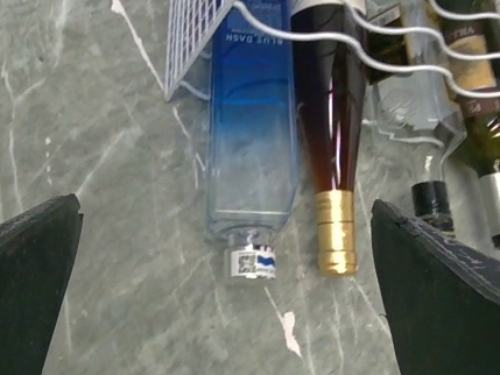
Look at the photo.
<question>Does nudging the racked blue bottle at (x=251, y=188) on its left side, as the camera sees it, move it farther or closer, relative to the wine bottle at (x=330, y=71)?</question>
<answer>closer</answer>
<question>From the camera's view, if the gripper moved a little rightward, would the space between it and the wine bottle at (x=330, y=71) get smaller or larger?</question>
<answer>smaller</answer>
